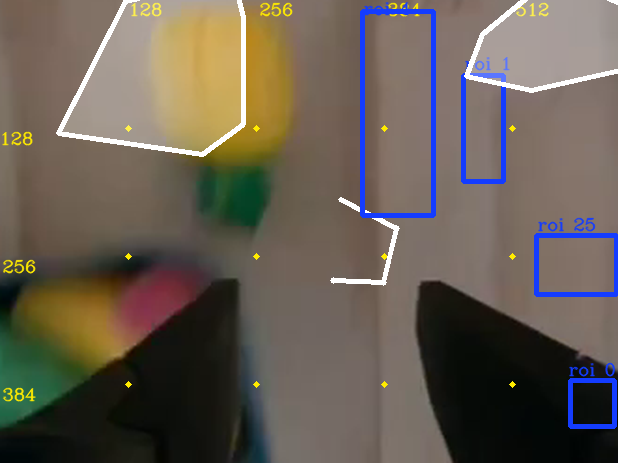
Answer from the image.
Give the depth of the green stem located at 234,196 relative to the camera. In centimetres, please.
Close to 21.1cm.

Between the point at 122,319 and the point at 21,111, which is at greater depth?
The point at 21,111 is the more distant one.

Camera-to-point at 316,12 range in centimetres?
Its depth is about 23.2cm.

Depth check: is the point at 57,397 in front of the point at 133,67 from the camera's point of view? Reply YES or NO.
YES

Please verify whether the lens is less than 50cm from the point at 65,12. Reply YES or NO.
YES

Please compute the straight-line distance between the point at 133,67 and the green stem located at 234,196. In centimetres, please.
About 6.7cm.

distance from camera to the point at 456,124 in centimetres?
Looks like 24.3cm.

